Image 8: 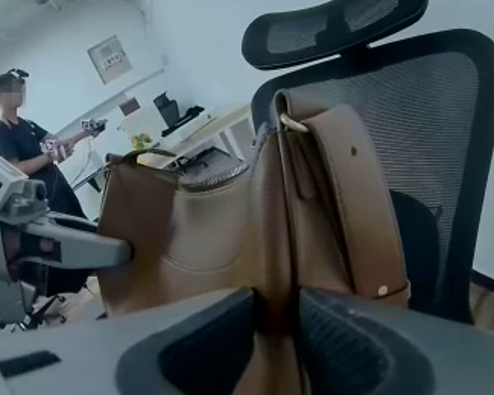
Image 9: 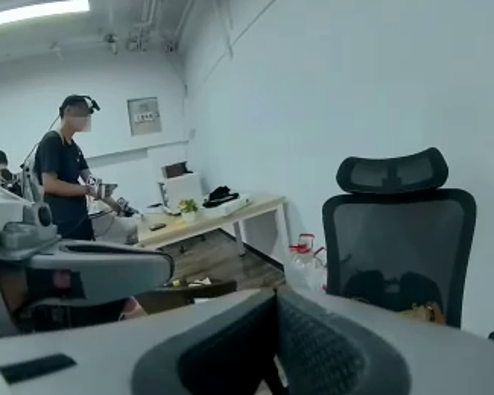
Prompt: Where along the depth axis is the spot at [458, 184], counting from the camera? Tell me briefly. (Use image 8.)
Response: Around 27.7 cm.

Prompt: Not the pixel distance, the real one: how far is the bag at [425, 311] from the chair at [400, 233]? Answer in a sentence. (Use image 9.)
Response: It's about 26.2 cm.

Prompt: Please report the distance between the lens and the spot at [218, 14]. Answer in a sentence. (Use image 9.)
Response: The spot at [218, 14] sits about 186.3 cm away.

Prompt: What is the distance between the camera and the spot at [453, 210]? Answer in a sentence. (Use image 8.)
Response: I'd say 28.1 cm.

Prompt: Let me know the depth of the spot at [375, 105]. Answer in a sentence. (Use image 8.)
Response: That's 37.1 cm.

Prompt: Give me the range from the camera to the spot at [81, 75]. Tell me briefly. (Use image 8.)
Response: Somewhere near 262.6 cm.

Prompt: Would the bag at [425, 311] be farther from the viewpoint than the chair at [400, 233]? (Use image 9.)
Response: no

